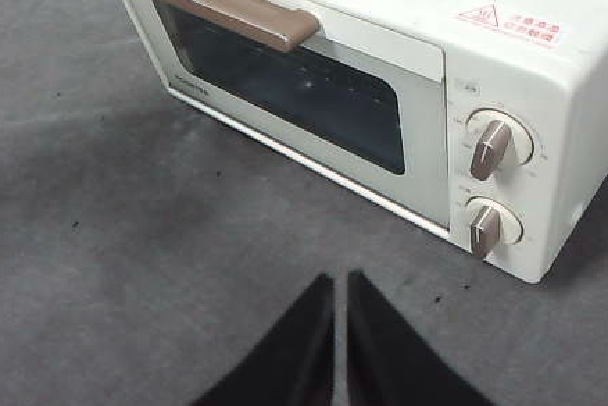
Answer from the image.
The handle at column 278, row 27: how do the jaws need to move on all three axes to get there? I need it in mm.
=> Estimate: 33 millimetres to the left, 6 millimetres up and 244 millimetres forward.
